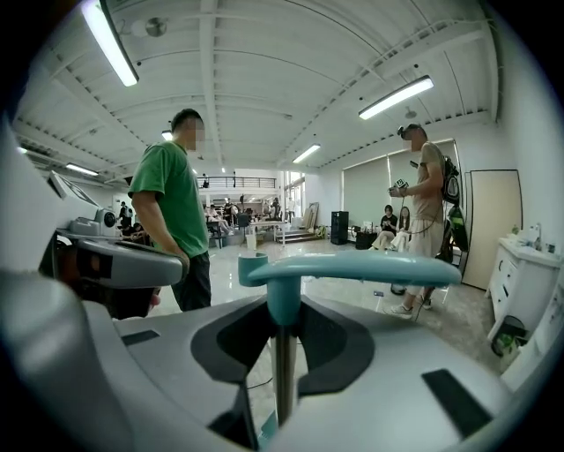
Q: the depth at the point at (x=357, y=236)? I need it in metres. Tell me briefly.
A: Relative to the camera, the point at (x=357, y=236) sits at a depth of 3.53 m.
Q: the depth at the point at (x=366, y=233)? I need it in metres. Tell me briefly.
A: Relative to the camera, the point at (x=366, y=233) sits at a depth of 3.26 m.
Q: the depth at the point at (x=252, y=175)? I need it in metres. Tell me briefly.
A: Relative to the camera, the point at (x=252, y=175) sits at a depth of 5.09 m.
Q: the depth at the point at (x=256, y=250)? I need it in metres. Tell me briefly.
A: Relative to the camera, the point at (x=256, y=250) sits at a depth of 3.89 m.
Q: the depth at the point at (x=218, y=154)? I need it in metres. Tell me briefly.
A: Relative to the camera, the point at (x=218, y=154) sits at a depth of 3.33 m.
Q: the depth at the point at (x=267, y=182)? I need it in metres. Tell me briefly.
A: Relative to the camera, the point at (x=267, y=182) sits at a depth of 5.31 m.
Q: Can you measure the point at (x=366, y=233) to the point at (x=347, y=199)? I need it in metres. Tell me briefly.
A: The estimated distance from the point at (x=347, y=199) to the point at (x=366, y=233) is 1.62 m.
